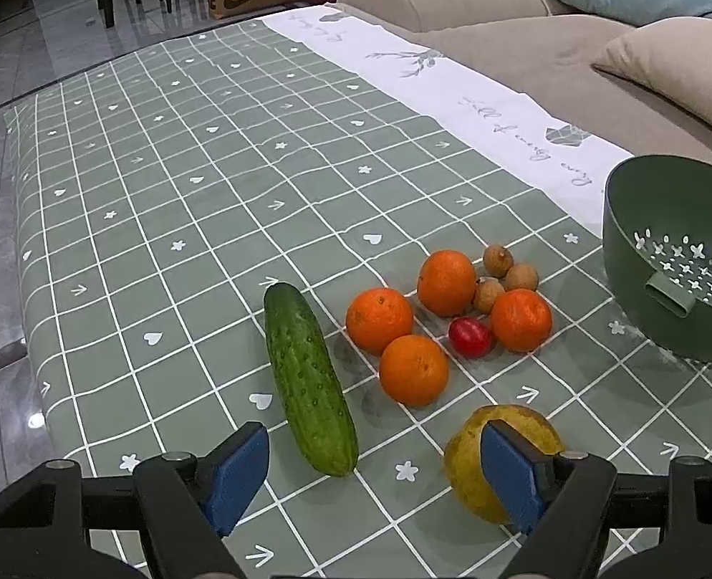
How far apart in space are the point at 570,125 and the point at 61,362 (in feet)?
1.97

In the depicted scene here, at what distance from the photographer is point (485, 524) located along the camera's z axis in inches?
10.89

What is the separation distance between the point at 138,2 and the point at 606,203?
3448 mm

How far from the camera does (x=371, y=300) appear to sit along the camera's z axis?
35.3 cm

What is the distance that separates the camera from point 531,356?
1.176ft

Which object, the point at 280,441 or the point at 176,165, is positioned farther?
the point at 176,165

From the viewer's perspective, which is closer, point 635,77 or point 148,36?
point 635,77

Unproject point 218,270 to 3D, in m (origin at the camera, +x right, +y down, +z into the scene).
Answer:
(-0.115, -0.016, 0.435)

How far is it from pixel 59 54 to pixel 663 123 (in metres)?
2.88

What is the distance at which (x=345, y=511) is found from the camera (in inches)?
11.33

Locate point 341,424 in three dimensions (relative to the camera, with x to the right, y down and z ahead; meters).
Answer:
(-0.008, 0.076, 0.294)

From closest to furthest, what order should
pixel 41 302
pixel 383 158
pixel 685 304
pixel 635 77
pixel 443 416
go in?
pixel 685 304, pixel 443 416, pixel 41 302, pixel 383 158, pixel 635 77

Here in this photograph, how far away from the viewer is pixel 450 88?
2.194 ft

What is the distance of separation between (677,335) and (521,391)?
0.383 feet

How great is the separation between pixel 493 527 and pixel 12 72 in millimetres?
3089

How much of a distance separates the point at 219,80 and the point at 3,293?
771 mm

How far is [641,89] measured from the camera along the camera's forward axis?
2.181 feet

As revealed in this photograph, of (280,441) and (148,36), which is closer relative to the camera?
(280,441)

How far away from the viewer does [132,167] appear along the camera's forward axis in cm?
56.6

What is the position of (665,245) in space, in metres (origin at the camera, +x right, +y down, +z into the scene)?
(0.284, -0.042, 0.433)

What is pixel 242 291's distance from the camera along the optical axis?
1.367 feet

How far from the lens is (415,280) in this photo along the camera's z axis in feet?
1.36

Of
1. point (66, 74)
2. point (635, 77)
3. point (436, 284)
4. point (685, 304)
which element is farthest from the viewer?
point (66, 74)
